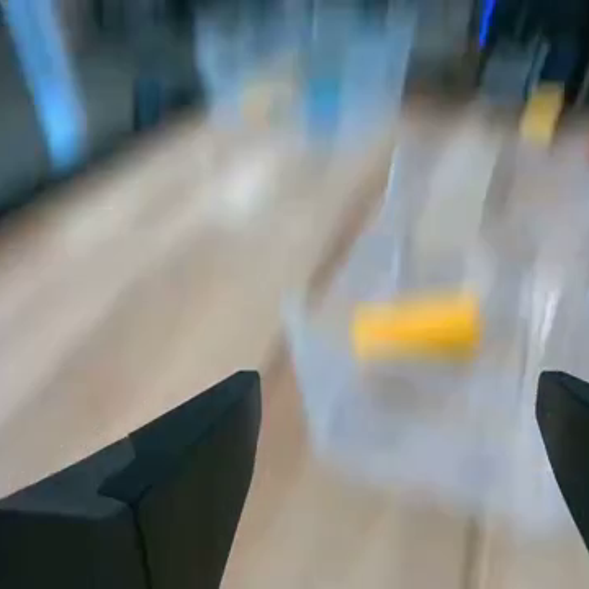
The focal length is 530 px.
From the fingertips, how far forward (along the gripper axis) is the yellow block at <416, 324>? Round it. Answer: Estimated 6in.
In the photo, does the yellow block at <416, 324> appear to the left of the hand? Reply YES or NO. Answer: NO
